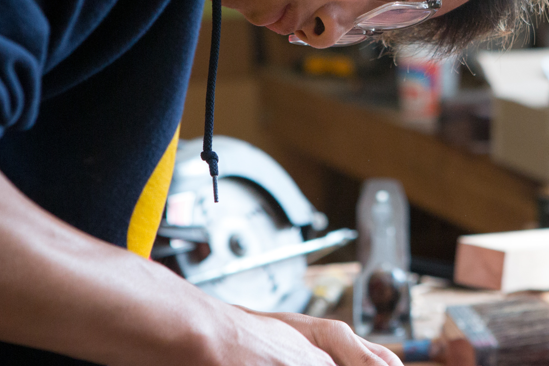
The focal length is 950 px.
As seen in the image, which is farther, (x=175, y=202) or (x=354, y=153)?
(x=354, y=153)

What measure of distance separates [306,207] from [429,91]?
169cm

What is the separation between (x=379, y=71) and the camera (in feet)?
11.9

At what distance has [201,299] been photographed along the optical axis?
25.2 inches

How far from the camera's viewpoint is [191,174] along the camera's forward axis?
1.36m

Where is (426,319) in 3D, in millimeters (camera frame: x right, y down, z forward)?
(228, 203, 1419)

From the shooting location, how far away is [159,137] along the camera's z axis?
0.69 m

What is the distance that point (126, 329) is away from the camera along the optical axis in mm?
587

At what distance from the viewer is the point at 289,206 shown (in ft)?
4.67

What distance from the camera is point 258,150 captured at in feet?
4.65

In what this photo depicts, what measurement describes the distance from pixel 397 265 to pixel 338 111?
83.9 inches

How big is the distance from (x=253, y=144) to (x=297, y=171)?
243mm

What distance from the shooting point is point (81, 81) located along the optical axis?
2.19 ft

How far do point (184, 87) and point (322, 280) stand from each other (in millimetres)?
891

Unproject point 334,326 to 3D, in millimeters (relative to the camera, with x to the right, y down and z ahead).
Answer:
(54, 127, 849)

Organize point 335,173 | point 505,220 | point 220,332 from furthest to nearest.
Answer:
1. point 335,173
2. point 505,220
3. point 220,332

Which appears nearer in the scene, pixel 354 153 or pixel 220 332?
pixel 220 332

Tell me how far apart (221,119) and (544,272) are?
3.18 m

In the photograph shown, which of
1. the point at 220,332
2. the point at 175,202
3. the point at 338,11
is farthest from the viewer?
the point at 175,202

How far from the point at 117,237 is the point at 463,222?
213cm

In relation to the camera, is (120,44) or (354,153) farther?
(354,153)

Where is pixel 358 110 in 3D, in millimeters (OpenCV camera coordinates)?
(298, -256, 3339)

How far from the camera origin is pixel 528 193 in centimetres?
227
